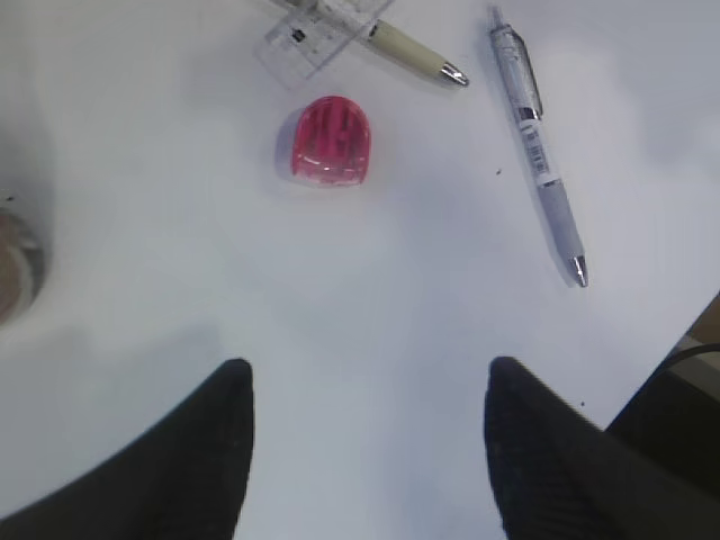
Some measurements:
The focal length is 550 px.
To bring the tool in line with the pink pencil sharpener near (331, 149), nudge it left.
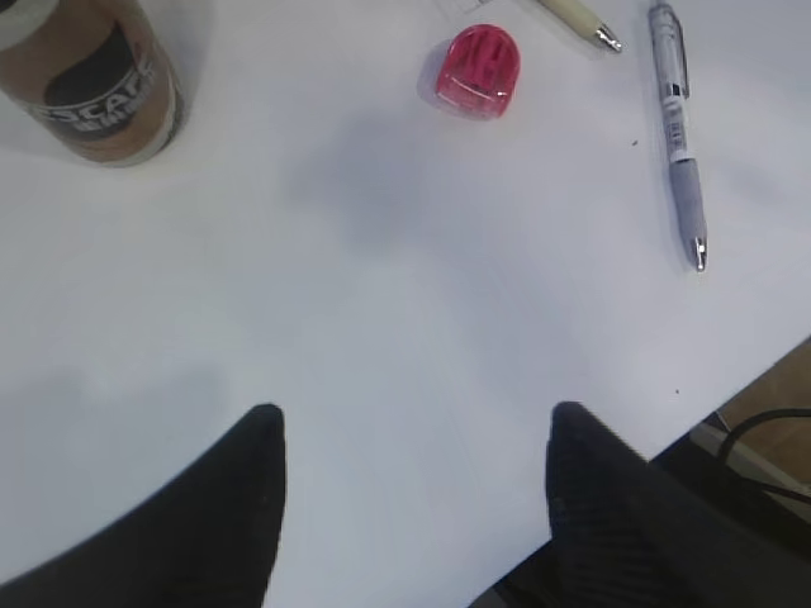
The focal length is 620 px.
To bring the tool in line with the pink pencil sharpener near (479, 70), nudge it right.
